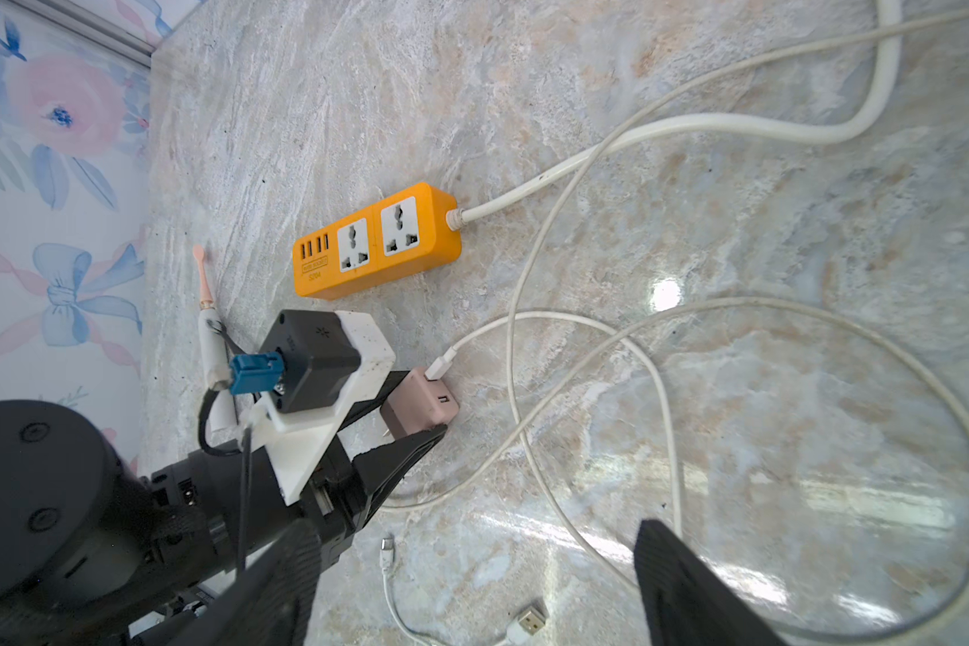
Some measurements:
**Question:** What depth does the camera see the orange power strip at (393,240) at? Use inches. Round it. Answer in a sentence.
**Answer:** The camera is separated from the orange power strip at (393,240) by 11 in.

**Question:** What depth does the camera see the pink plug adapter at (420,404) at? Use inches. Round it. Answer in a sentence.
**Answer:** The camera is separated from the pink plug adapter at (420,404) by 11 in.

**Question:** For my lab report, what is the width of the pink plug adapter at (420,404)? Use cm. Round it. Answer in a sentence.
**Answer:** The pink plug adapter at (420,404) measures 4 cm across.

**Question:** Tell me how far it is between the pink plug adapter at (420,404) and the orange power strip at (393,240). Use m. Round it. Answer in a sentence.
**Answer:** The segment joining the pink plug adapter at (420,404) and the orange power strip at (393,240) has a length of 0.11 m.

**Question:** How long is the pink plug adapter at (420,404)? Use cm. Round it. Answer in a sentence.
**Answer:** The longest measurement of the pink plug adapter at (420,404) is around 5 cm.

